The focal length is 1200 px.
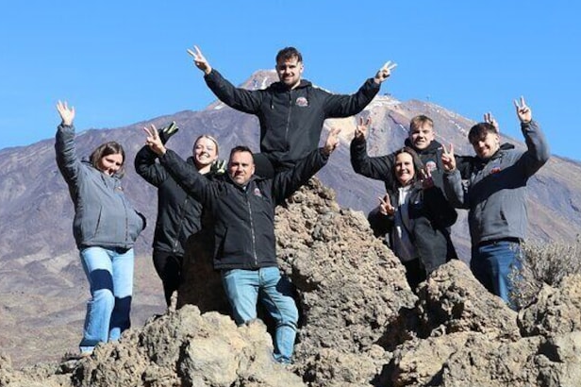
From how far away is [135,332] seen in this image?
234 inches

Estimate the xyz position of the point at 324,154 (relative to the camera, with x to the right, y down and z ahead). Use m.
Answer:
(0.21, -0.23, 7.16)

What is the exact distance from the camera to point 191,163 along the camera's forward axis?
24.9 ft

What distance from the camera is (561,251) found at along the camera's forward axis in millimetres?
11081

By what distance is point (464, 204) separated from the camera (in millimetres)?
7516

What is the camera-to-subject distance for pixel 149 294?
5963 centimetres

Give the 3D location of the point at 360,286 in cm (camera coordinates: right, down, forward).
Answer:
(41, 54, 694)

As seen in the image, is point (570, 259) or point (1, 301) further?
point (1, 301)

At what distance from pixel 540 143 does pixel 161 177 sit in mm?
2411

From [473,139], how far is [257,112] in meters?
1.46

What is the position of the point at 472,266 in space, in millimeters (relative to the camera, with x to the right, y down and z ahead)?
(1144, 461, 7530)

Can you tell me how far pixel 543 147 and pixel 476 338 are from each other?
2140mm

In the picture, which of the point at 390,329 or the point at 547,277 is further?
the point at 547,277

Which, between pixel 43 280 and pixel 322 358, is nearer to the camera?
pixel 322 358

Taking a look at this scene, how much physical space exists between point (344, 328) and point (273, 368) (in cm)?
120

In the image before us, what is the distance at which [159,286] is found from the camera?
207 feet

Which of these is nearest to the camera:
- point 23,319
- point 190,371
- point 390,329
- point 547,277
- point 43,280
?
point 190,371

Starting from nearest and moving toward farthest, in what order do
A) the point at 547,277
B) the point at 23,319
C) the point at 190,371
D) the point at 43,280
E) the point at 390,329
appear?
the point at 190,371
the point at 390,329
the point at 547,277
the point at 23,319
the point at 43,280

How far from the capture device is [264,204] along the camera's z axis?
7.02m

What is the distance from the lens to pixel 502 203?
7.47m

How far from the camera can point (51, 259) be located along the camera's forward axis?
76856 millimetres

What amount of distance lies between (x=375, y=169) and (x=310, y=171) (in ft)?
2.51

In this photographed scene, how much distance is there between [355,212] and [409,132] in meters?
1.16
